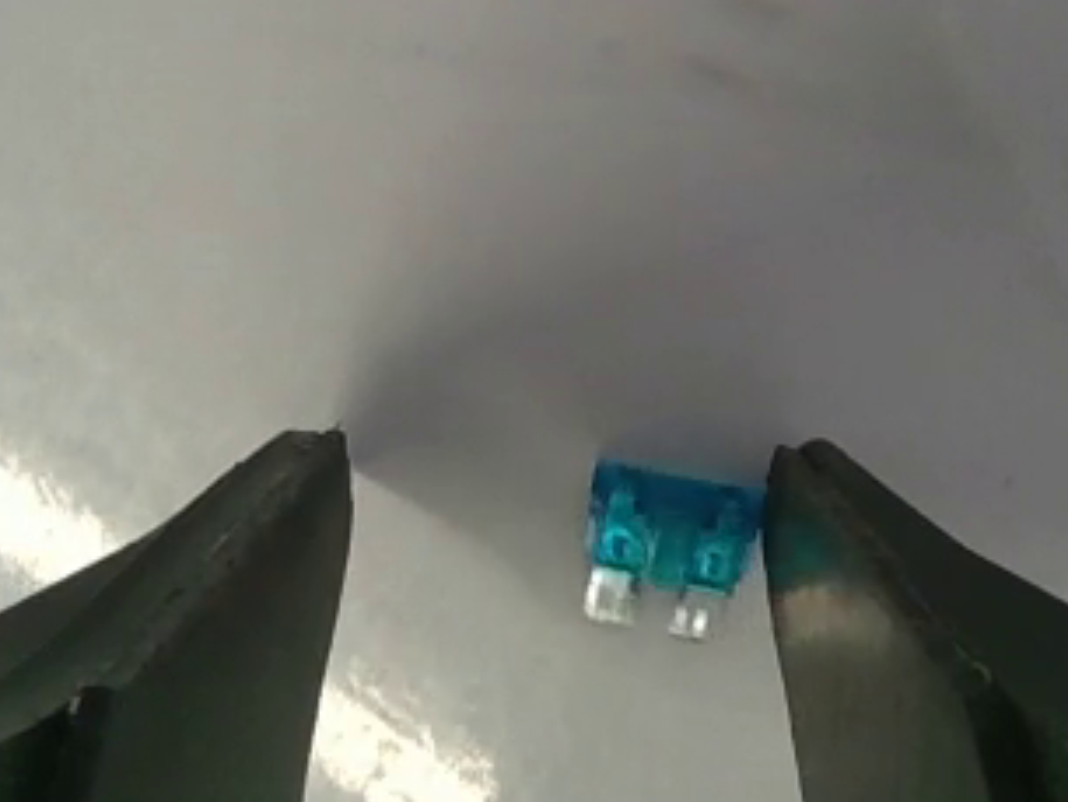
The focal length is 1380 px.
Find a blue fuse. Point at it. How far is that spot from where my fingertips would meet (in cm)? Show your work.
Where the fingertips would meet: at (528, 467), depth ≈ 14.9 cm
Blue fuse: at (667, 534), depth ≈ 15.1 cm
Forward = object depth - fingertip depth = 15.1 - 14.9 = 0.2 cm
Right of the fingertips ≈ 1.5 cm
Down from the fingertips ≈ 0.8 cm
Total distance = sqrt(forward^2 + right^2 + down^2) = sqrt(0.2^2 + 1.5^2 + 0.8^2) = 1.7 cm
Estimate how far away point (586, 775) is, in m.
0.17
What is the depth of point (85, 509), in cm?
16.0
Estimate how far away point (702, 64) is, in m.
0.14
